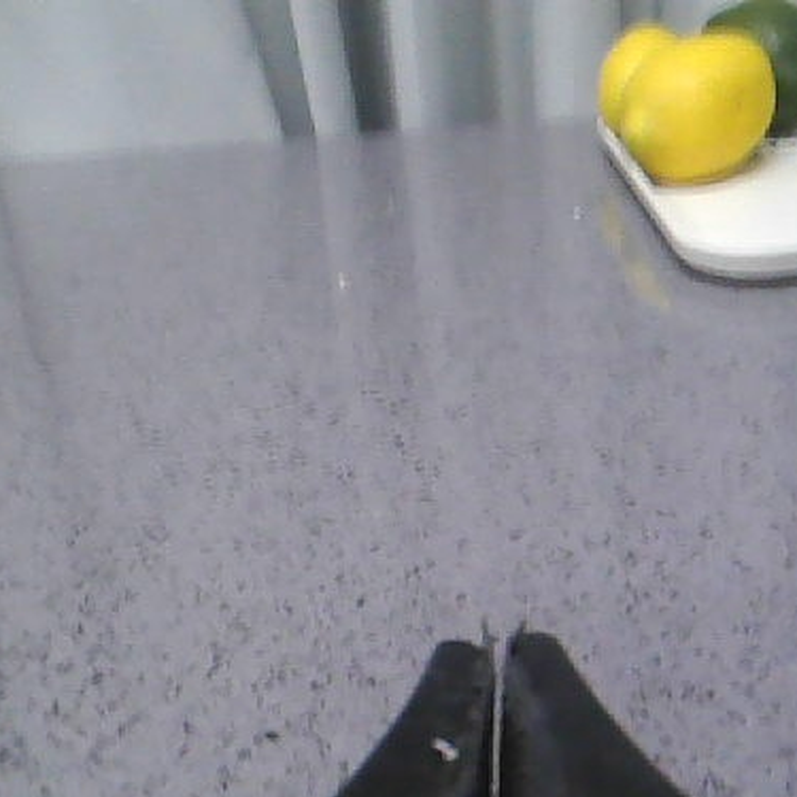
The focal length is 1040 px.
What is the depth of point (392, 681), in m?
0.219
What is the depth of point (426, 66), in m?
0.673
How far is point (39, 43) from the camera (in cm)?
65.0
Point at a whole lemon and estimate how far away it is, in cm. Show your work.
Position in the image: (698, 105)
Edge pixels: (623, 108), (772, 108)
Apparent size = 772 - 623 = 149 px
Actual size ≈ 7.3 cm
Distance from the camera = focal length * actual size / apparent size = 1040 * 7.3 / 149 = 51.0 cm
